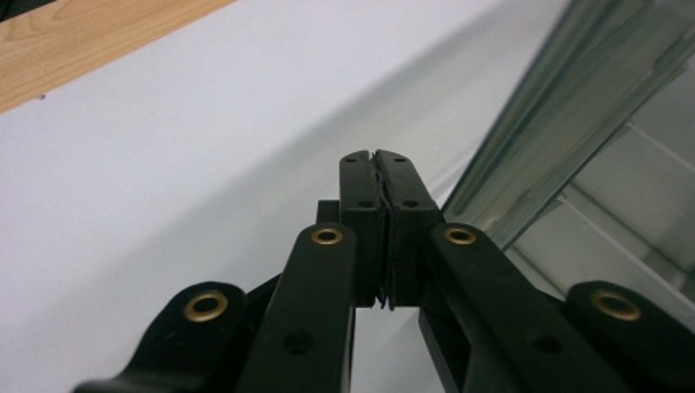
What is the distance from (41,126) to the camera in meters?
0.170

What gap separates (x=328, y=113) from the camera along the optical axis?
18.1 cm

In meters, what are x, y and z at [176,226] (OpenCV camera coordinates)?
(-0.072, 0.013, 0.151)

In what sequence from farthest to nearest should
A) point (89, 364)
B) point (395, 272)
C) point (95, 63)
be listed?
point (95, 63)
point (89, 364)
point (395, 272)

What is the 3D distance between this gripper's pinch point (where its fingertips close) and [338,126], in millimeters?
79

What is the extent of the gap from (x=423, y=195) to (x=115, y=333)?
124mm

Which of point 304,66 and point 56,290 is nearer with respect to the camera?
point 56,290

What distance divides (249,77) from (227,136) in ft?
0.129

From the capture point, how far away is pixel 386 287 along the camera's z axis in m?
0.091

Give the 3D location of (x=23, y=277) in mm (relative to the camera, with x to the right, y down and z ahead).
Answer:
(-127, 32, 139)

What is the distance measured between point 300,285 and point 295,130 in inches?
4.87

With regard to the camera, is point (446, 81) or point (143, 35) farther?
point (143, 35)

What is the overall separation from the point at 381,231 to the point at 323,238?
16 millimetres

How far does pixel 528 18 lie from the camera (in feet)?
0.735

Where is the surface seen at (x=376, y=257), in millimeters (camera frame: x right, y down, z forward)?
(7, 15, 87)

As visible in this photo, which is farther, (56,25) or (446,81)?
(56,25)

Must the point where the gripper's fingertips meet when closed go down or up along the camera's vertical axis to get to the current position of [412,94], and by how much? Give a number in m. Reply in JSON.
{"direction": "up", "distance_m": 0.061}

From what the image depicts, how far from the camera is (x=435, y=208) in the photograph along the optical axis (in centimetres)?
8.6

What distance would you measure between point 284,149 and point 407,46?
9.9 centimetres

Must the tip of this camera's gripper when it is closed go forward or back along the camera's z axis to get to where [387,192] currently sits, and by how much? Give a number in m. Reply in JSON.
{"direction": "back", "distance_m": 0.018}

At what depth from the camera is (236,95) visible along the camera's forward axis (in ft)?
0.604

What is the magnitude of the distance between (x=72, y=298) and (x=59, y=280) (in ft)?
0.033

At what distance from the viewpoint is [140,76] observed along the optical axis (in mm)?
187

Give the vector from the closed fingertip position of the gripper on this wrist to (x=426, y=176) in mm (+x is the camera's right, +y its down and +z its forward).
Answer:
(27, -16, 55)

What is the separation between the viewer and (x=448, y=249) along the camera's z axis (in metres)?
0.074

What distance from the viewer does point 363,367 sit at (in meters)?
0.130

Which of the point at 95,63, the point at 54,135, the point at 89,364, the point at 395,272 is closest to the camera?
the point at 395,272
